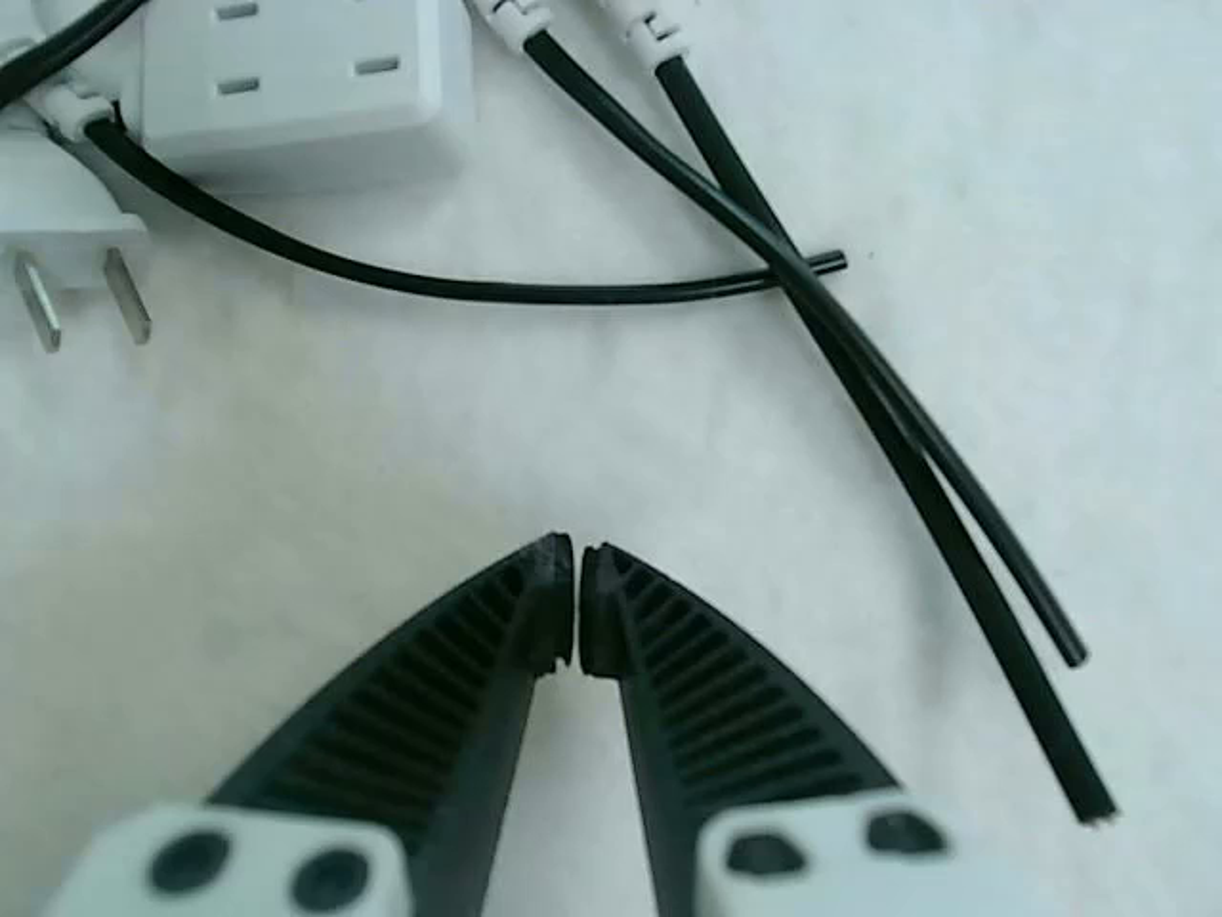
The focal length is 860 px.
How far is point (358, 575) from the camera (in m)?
0.137
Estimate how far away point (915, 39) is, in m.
0.144
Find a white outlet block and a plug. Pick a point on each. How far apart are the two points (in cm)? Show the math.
White outlet block: at (277, 96), depth ≈ 12.4 cm
Plug: at (65, 234), depth ≈ 13.4 cm
Offset across the image ≈ 4.1 cm
Depth offset = 13.4 − 12.4 = 1.0 cm
Straight-line distance = √(offset across the image² + depth offset²) = √(4.1² + 1.0²) = 4.2 cm
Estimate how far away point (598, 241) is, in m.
0.142
